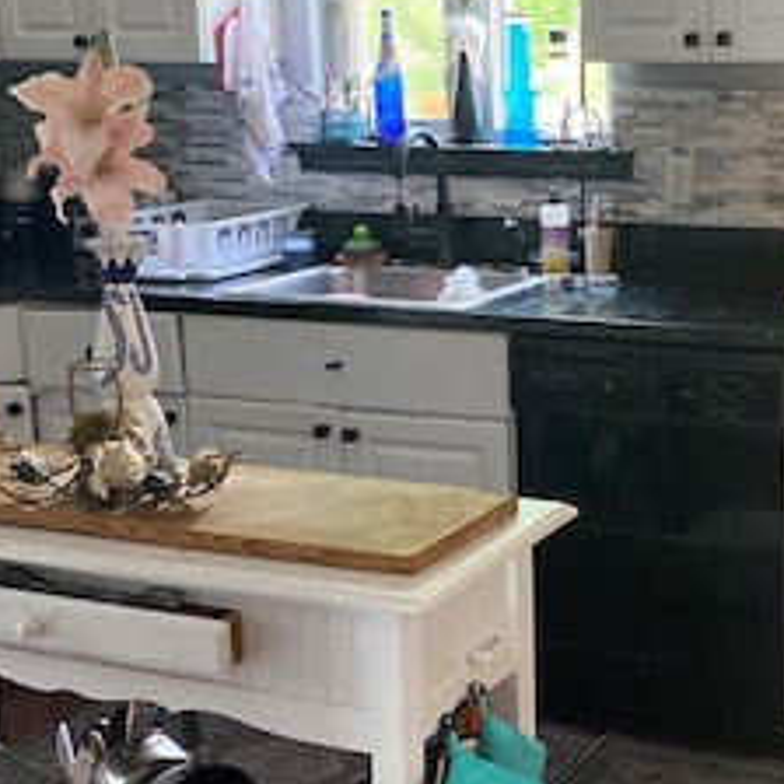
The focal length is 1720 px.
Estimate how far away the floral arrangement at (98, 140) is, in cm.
226.0
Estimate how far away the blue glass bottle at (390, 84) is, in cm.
430.5
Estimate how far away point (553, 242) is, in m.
4.051
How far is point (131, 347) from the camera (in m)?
2.350
